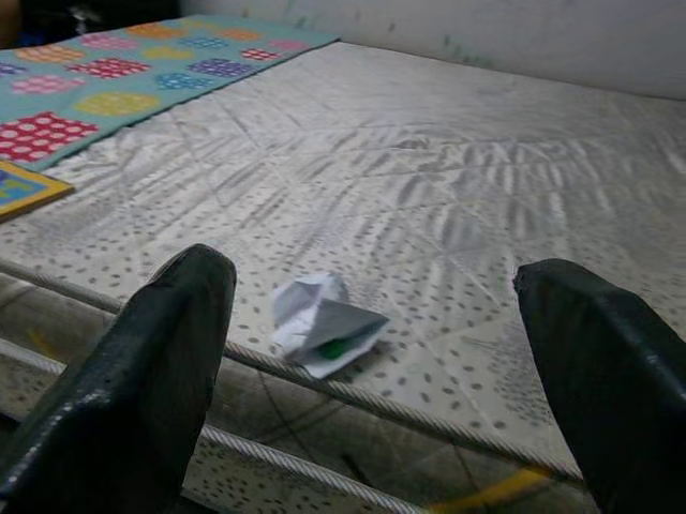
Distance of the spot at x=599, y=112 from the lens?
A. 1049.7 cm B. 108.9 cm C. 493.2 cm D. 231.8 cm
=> B
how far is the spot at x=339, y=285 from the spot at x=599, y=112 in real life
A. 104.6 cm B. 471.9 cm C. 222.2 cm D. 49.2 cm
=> A
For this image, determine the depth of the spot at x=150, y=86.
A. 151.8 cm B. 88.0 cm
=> B
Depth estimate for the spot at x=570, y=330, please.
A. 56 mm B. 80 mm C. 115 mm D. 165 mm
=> B
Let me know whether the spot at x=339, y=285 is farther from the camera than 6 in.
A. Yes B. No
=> A
